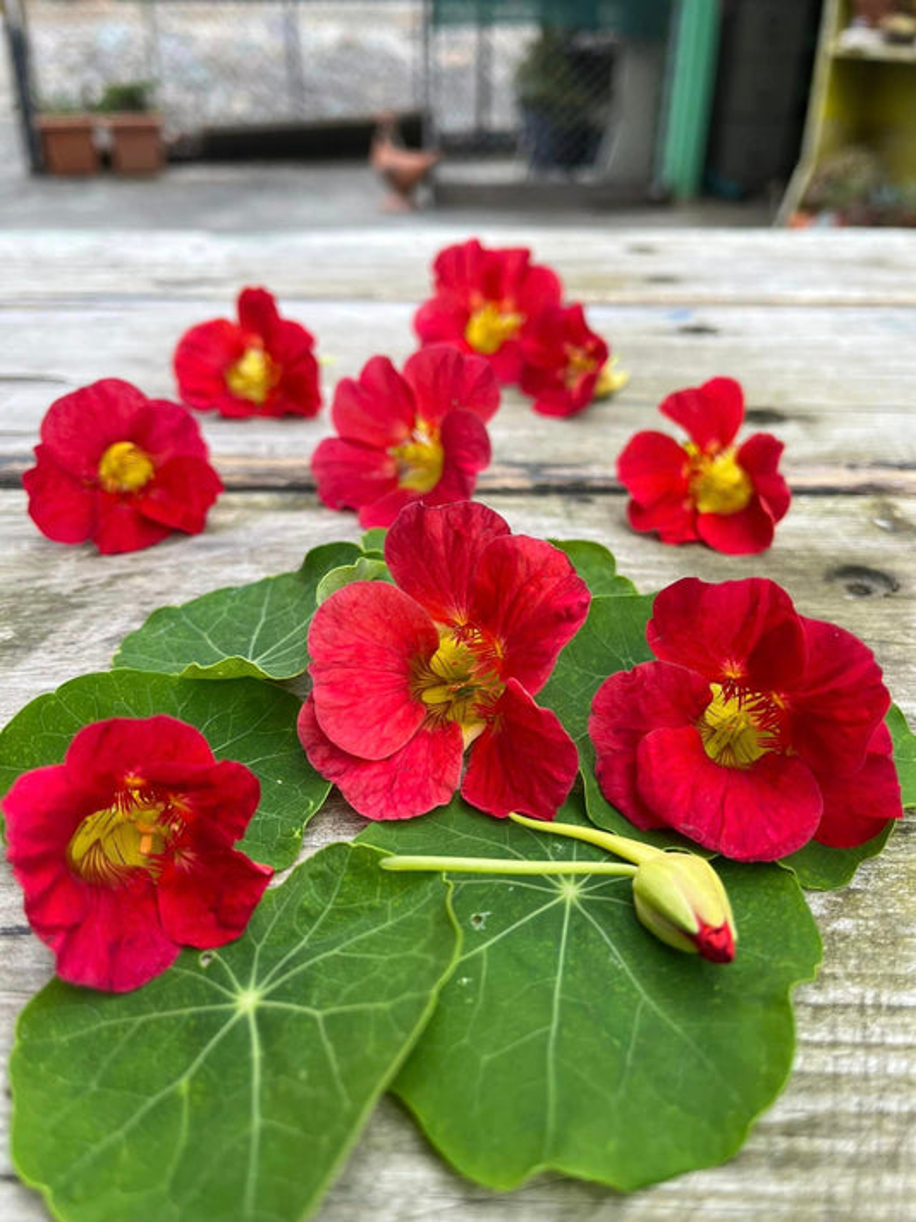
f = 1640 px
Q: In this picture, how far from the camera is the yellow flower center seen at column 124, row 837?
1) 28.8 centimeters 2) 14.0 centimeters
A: 1
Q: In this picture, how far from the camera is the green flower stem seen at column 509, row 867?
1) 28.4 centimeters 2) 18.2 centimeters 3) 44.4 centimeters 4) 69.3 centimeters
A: 1
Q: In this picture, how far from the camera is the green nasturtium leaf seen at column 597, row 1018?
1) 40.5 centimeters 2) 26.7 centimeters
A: 2
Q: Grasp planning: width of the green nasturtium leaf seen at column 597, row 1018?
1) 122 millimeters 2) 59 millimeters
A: 2
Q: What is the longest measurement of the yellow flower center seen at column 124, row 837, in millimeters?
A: 21 millimeters
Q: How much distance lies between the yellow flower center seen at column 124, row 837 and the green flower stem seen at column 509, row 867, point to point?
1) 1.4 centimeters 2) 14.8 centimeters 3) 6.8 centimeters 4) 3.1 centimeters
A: 3
